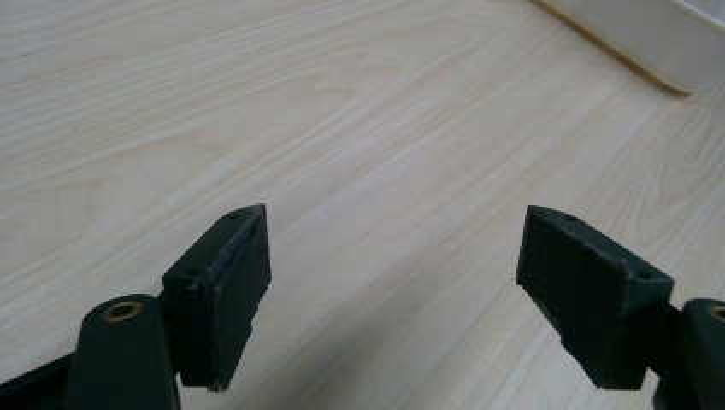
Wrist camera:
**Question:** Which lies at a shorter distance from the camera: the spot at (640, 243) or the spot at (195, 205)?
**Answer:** the spot at (195, 205)

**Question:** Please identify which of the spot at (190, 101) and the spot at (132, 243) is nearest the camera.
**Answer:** the spot at (132, 243)

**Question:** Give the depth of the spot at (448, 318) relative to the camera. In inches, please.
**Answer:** around 6.0 in

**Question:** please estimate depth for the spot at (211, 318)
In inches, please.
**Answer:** around 2.6 in

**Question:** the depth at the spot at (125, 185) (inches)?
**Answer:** around 6.3 in

